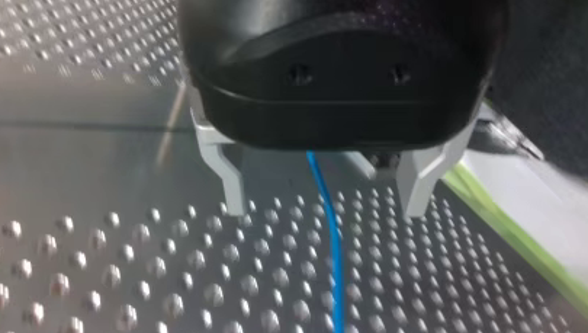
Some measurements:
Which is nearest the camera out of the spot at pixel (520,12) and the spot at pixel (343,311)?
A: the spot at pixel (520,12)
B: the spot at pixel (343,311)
B
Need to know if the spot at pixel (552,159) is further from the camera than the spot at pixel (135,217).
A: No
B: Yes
B
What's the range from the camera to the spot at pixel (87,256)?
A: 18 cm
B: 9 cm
A
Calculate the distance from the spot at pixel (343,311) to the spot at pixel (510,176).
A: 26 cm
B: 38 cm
B
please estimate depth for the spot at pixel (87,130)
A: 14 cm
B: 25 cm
B
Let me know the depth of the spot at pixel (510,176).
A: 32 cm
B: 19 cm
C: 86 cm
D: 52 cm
D
